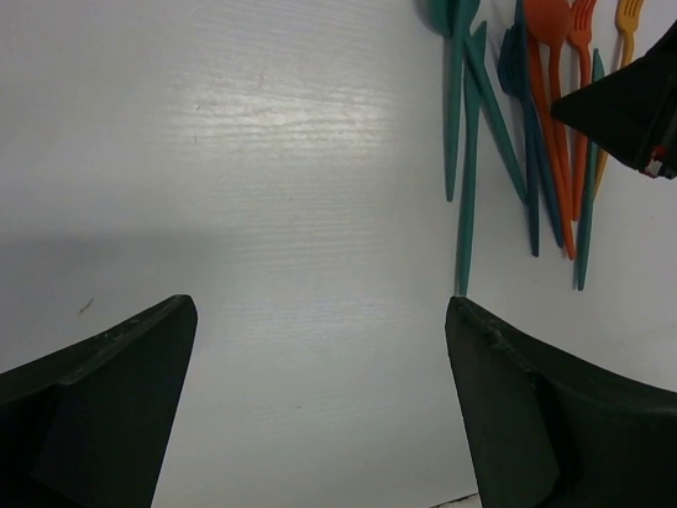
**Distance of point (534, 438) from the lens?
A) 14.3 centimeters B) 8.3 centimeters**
B) 8.3 centimeters

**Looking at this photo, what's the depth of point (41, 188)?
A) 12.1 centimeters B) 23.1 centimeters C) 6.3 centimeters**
B) 23.1 centimeters

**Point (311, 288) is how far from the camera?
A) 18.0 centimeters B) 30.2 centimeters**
B) 30.2 centimeters

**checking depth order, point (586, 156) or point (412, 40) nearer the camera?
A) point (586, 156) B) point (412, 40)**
B) point (412, 40)

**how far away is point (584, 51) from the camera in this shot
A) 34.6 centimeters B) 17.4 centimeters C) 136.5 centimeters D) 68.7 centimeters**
A) 34.6 centimeters

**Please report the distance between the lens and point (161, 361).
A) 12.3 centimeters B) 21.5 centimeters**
A) 12.3 centimeters

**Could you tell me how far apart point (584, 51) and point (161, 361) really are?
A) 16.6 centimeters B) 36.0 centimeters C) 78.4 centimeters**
B) 36.0 centimeters

